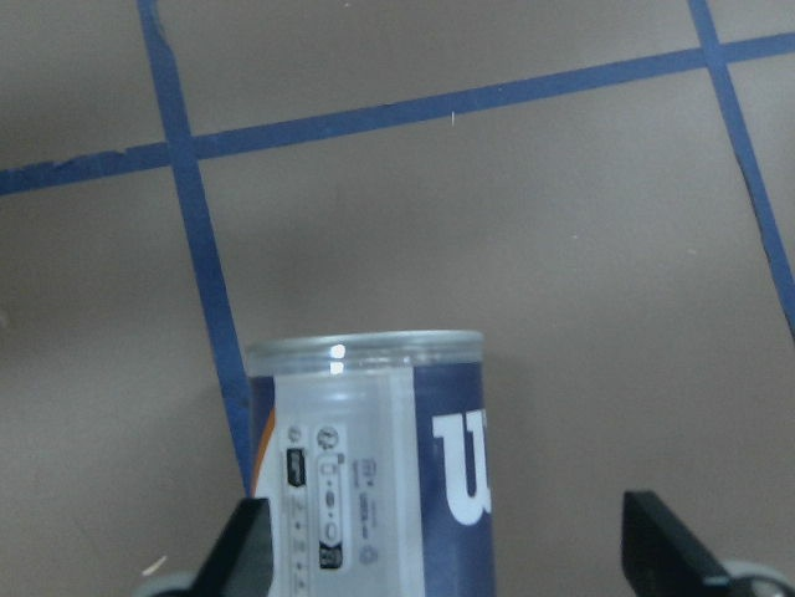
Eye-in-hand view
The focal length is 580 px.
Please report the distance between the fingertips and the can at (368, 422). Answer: Roughly 1.3 inches.
